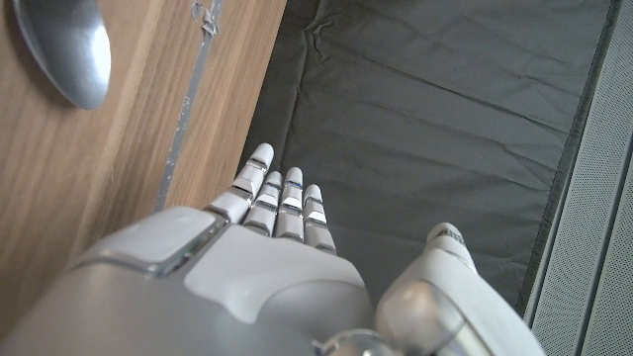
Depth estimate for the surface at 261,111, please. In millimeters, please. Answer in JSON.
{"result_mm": 502}
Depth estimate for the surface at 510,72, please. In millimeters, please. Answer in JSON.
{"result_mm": 582}
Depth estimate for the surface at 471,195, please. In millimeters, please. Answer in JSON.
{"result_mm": 587}
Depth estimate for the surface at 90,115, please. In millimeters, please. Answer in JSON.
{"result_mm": 139}
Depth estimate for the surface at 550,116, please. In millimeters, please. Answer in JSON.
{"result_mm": 605}
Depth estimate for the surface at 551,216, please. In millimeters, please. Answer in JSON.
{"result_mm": 624}
